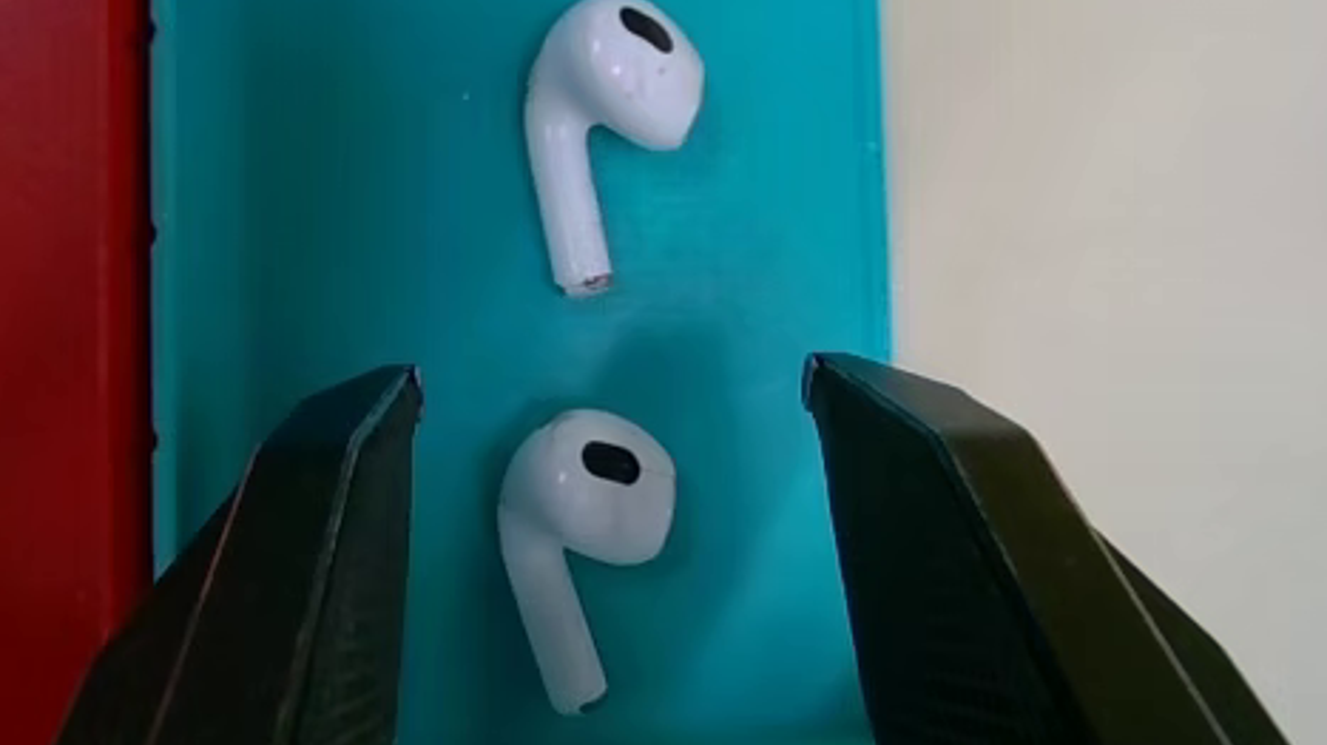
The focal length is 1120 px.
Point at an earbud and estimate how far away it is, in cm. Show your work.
Position in the image: (578, 533)
Endpoints: (530, 642), (621, 418)
Size in the image = sqrt((621 - 530)**2 + (642 - 418)**2) = 242 px
Actual size ~ 2.7 cm
Depth = focal length * actual size / size in the image = 1120 * 2.7 / 242 = 12.5 cm
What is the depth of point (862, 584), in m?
0.09
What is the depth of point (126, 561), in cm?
11.7
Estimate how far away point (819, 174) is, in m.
0.14
